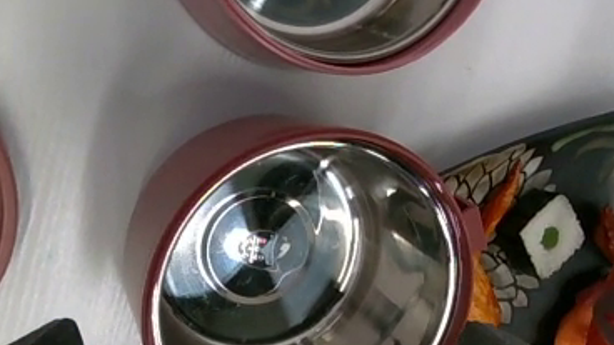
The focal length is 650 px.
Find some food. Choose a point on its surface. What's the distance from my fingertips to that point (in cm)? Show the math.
Where the fingertips would meet: at (274, 340), depth ≈ 14.9 cm
Food: at (541, 234), depth ≈ 37.3 cm
Forward = object depth − fingertip depth = 37.3 − 14.9 = 22.4 cm
Right of the fingertips ≈ 15.1 cm
Down from the fingertips ≈ -3.2 cm
Total distance = √(forward² + right² + down²) = √(22.4² + 15.1² + (-3.2)²) = 27.2 cm
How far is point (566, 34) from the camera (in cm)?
37.6
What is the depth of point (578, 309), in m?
0.417
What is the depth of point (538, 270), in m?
0.378
